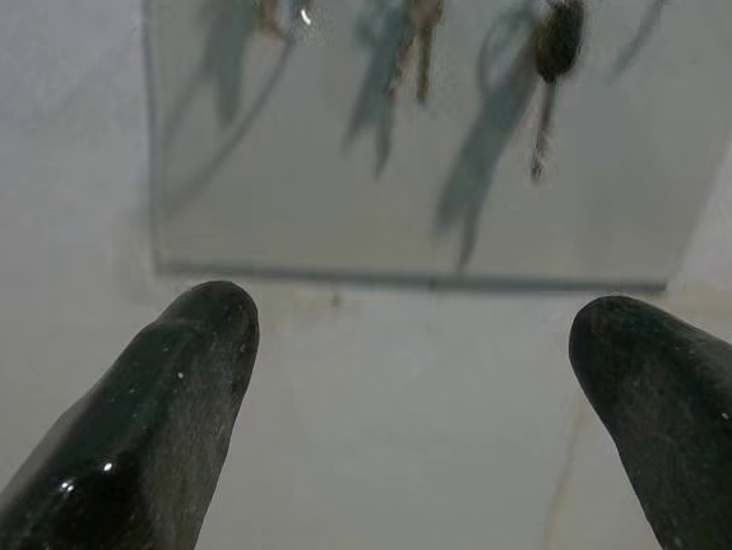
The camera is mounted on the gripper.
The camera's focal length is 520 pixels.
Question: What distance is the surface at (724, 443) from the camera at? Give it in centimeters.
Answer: 6.2 centimeters

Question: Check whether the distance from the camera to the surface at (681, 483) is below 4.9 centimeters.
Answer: no

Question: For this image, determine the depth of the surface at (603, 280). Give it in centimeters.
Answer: 32.0 centimeters

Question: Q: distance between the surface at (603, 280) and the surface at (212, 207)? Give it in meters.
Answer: 0.238 meters

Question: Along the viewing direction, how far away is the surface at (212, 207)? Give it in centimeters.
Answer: 27.1 centimeters

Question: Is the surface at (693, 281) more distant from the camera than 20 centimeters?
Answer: yes

